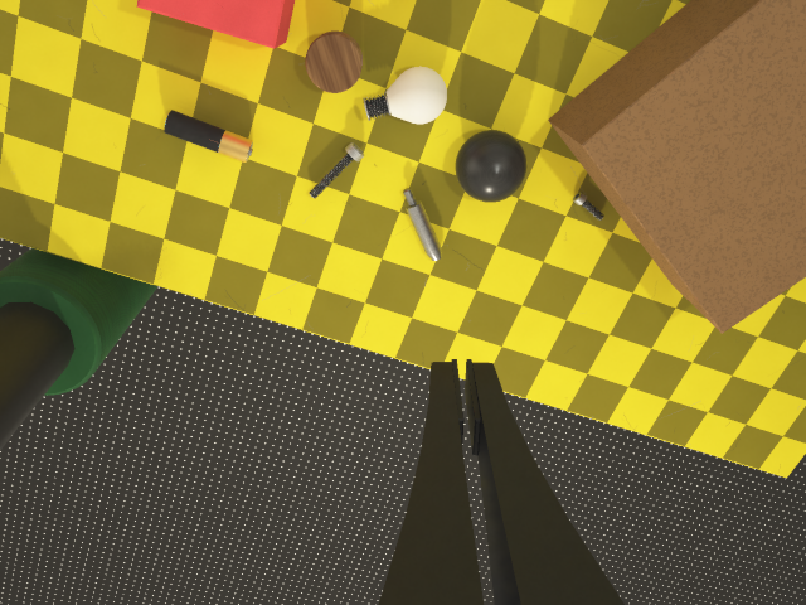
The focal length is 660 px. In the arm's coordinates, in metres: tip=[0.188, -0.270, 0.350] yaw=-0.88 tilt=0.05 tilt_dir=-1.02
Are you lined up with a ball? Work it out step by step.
Ball: pixel (491, 165)
Going straight down, the gripper lands at: (404, 120)
Error right in the image ≈ 0.050 m
Error up in the image ≈ -0.022 m
Image right, in the arm's axes = (cos(yaw), sin(yaw)) = (cos(-0.88), sin(-0.88)) = (0.637, -0.771)
Image up, in the arm's axes = (-sin(yaw), cos(yaw)) = (0.771, 0.637)
Move = error right × image right + error up × image up = 0.050 × (0.637, -0.771) + (-0.022) × (0.771, 0.637) = (0.015, -0.053) m
New position = tip + move = (0.188, -0.270) + (0.015, -0.053) = (0.203, -0.323) m
Length of the move = √(0.015² + (-0.053)²) = 0.055 m
Lined up (within 0.02 m)? 0.055 ≥ 0.02, so no
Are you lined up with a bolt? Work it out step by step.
Bolt: pixel (338, 168)
Going straight down, the gripper lands at: (404, 120)
Error right in the image ≈ -0.040 m
Error up in the image ≈ -0.032 m
Image right, in the arm's axes = (cos(yaw), sin(yaw)) = (cos(-0.88), sin(-0.88)) = (0.637, -0.771)
Image up, in the arm's axes = (-sin(yaw), cos(yaw)) = (0.771, 0.637)
Move = error right × image right + error up × image up = -0.040 × (0.637, -0.771) + (-0.032) × (0.771, 0.637) = (-0.050, 0.010) m
New position = tip + move = (0.188, -0.270) + (-0.050, 0.010) = (0.138, -0.260) m
Length of the move = √((-0.050)² + 0.010²) = 0.051 m
Lined up (within 0.02 m)? 0.051 ≥ 0.02, so no
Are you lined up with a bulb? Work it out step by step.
Bulb: pixel (411, 97)
Going straight down, the gripper lands at: (404, 120)
Error right in the image ≈ 0.003 m
Error up in the image ≈ 0.014 m
Image right, in the arm's axes = (cos(yaw), sin(yaw)) = (cos(-0.88), sin(-0.88)) = (0.637, -0.771)
Image up, in the arm's axes = (-sin(yaw), cos(yaw)) = (0.771, 0.637)
Move = error right × image right + error up × image up = 0.003 × (0.637, -0.771) + 0.014 × (0.771, 0.637) = (0.013, 0.007) m
New position = tip + move = (0.188, -0.270) + (0.013, 0.007) = (0.201, -0.263) m
Length of the move = √(0.013² + 0.007²) = 0.015 m
Lined up (within 0.02 m)? 0.015 < 0.02, so yes
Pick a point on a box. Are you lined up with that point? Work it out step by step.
Box: pixel (707, 150)
Going straight down, the gripper lands at: (404, 120)
Error right in the image ≈ 0.155 m
Error up in the image ≈ -0.005 m
Image right, in the arm's axes = (cos(yaw), sin(yaw)) = (cos(-0.88), sin(-0.88)) = (0.637, -0.771)
Image up, in the arm's axes = (-sin(yaw), cos(yaw)) = (0.771, 0.637)
Move = error right × image right + error up × image up = 0.155 × (0.637, -0.771) + (-0.005) × (0.771, 0.637) = (0.095, -0.123) m
New position = tip + move = (0.188, -0.270) + (0.095, -0.123) = (0.283, -0.393) m
Length of the move = √(0.095² + (-0.123)²) = 0.155 m
Lined up (within 0.02 m)? 0.155 ≥ 0.02, so no
